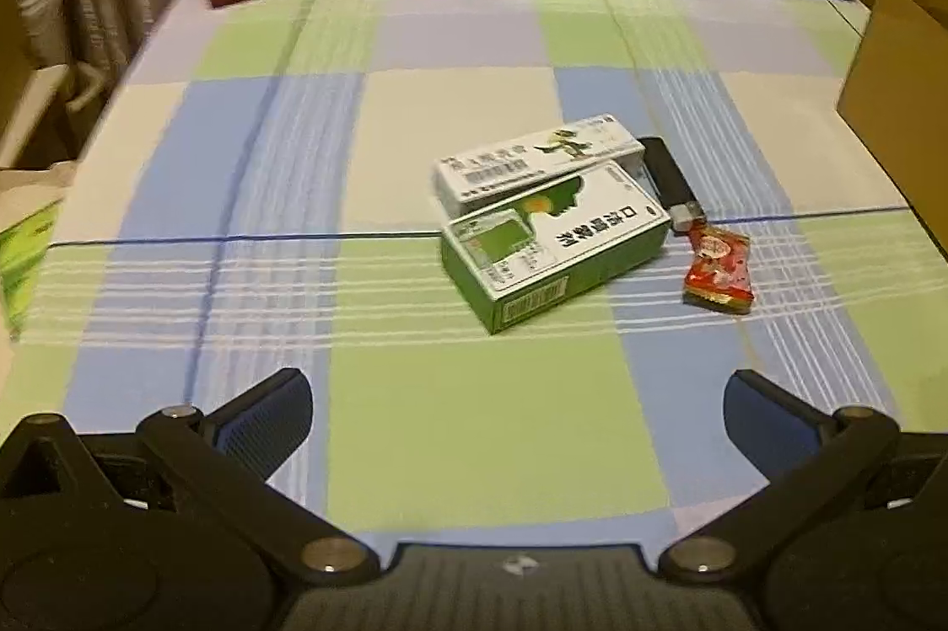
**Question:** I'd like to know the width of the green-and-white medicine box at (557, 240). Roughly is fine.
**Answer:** 0.06 meters

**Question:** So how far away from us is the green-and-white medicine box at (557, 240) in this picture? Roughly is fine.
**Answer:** 0.32 meters

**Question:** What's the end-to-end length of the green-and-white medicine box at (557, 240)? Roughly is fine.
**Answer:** 0.12 meters

